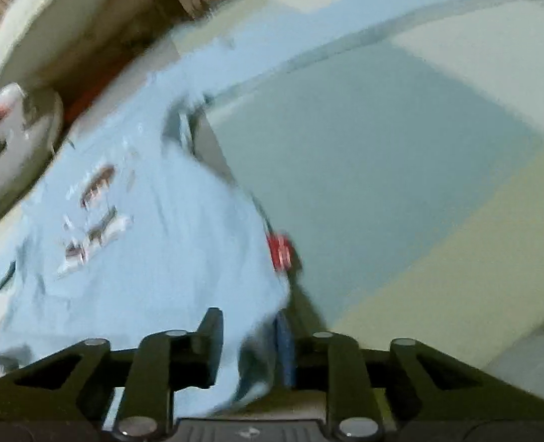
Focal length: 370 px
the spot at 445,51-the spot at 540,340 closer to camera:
The spot at 540,340
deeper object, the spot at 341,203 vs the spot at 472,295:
The spot at 341,203
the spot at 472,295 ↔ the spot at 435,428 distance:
118 mm
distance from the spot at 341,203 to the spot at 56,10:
706 mm
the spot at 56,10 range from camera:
564 mm
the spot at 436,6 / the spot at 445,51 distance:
81 mm
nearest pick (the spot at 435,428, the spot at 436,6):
The spot at 435,428
